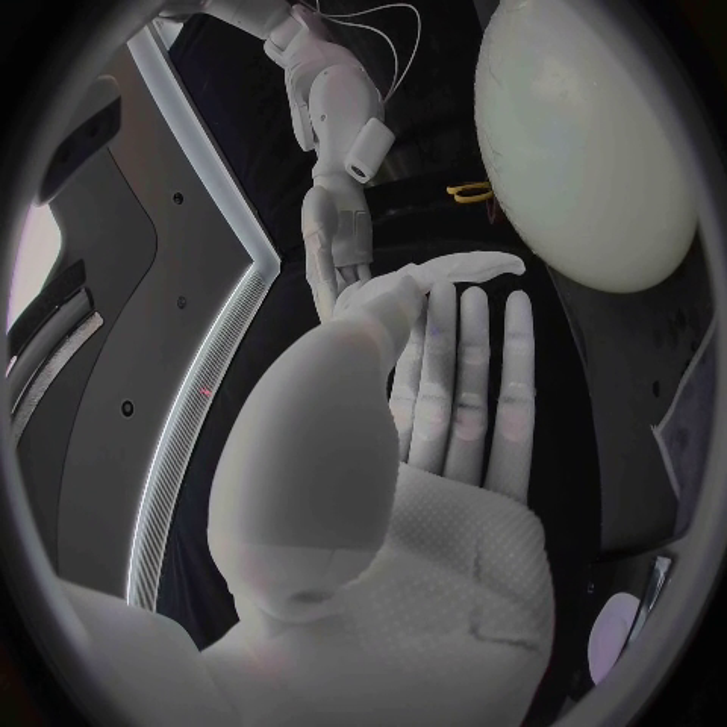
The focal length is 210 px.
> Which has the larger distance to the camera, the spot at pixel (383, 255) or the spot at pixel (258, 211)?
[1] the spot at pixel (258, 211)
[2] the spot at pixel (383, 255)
1
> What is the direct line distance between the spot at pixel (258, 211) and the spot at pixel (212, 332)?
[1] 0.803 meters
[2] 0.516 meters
1
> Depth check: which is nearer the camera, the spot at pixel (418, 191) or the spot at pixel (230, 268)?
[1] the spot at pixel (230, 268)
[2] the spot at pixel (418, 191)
2
